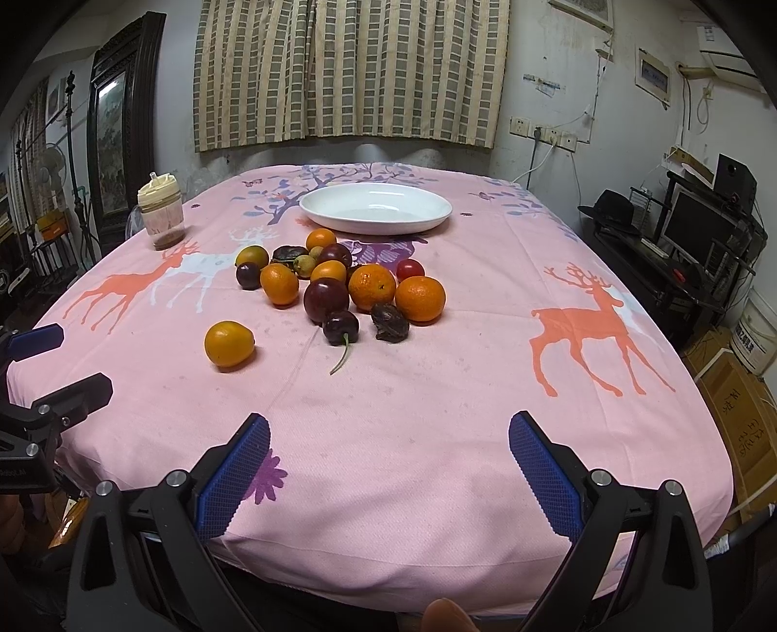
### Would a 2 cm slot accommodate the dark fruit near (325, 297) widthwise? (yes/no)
no

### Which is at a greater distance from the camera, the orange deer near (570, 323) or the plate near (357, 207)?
plate

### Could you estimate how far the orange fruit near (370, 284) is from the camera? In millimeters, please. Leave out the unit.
263

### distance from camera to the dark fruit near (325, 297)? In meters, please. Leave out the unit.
0.246

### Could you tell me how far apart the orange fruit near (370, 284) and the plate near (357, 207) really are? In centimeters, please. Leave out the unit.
31.8

